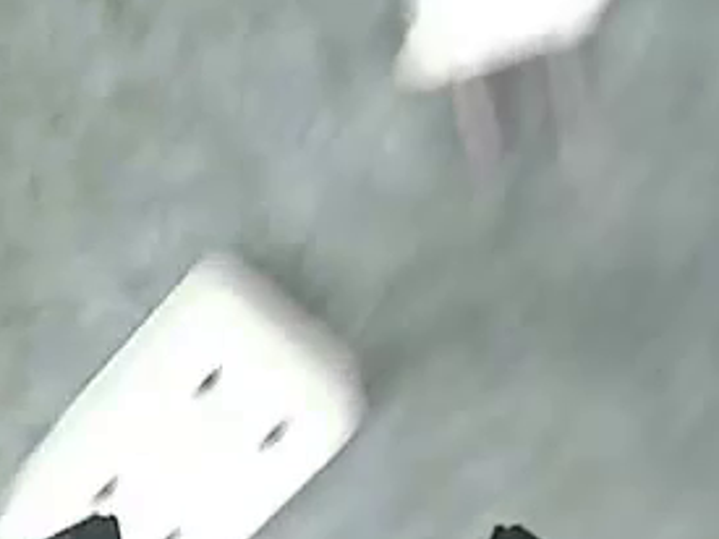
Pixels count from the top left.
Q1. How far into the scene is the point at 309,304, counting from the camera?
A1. Approx. 17.6 centimeters.

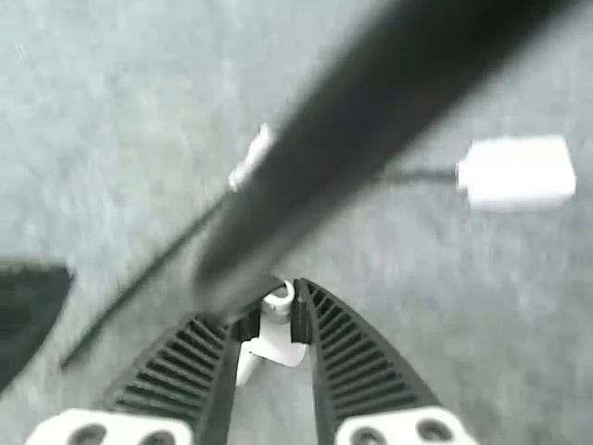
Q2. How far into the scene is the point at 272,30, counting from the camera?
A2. Approx. 29.6 centimeters.

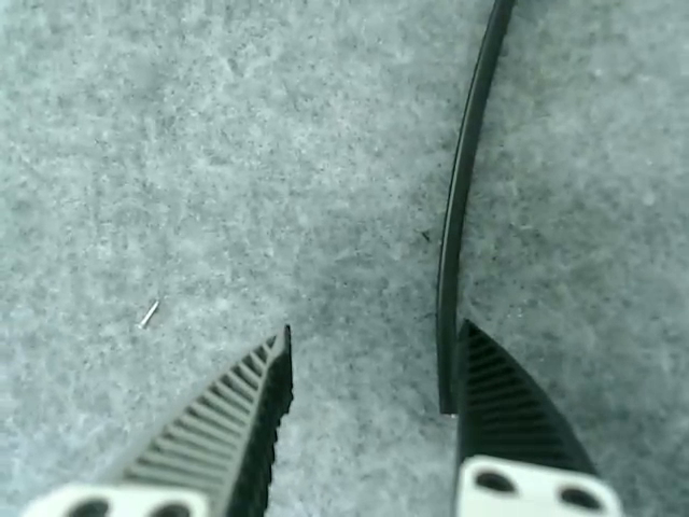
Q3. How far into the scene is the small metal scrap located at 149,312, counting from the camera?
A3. Approx. 14.9 centimeters.

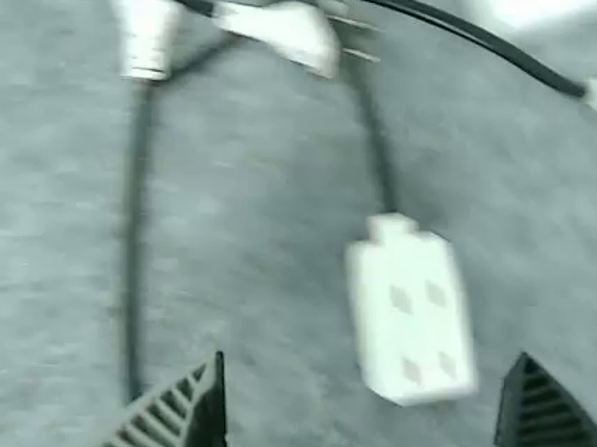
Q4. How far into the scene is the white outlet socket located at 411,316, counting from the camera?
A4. Approx. 20.0 centimeters.

